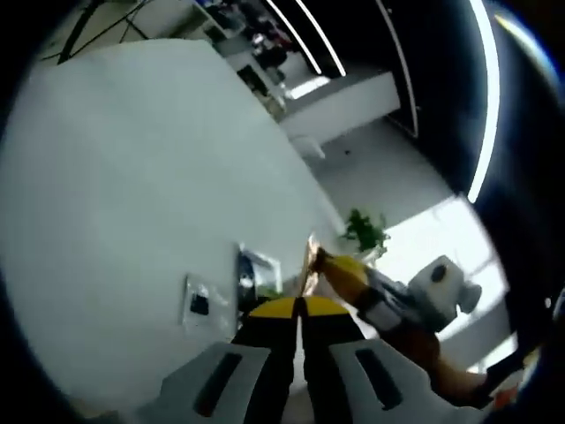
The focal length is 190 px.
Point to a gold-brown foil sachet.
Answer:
[307,265]

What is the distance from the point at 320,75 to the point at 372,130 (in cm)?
229.3

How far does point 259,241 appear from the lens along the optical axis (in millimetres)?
352

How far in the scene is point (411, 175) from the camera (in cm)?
257.9

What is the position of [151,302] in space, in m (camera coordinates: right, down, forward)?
(-0.126, 0.085, 0.125)

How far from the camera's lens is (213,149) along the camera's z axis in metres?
0.34

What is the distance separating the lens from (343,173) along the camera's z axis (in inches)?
129.14

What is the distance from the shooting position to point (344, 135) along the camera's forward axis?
3690mm

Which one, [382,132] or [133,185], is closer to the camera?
[133,185]

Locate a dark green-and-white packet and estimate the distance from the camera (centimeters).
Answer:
(256,276), 28.8 centimeters

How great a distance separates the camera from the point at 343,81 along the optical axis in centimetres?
245.5

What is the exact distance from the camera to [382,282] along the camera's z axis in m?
0.18

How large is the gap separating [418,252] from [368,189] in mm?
1313

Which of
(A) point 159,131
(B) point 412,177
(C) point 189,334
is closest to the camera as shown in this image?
(C) point 189,334

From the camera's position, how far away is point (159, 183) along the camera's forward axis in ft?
0.63

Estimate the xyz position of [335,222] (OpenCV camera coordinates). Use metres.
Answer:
(0.383, 0.087, 1.432)

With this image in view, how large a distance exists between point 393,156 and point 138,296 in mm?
3627

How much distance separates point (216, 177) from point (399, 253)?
8.556 ft

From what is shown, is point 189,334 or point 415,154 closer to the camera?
point 189,334
